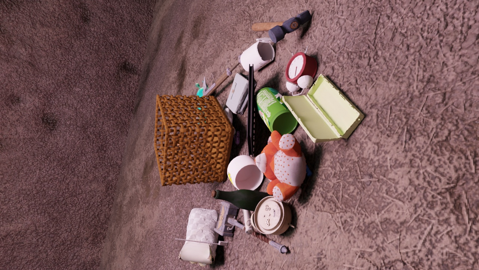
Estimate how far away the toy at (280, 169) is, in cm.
86.0
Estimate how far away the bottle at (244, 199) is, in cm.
89.6
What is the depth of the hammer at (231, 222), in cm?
95.5
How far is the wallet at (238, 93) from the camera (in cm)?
119.5
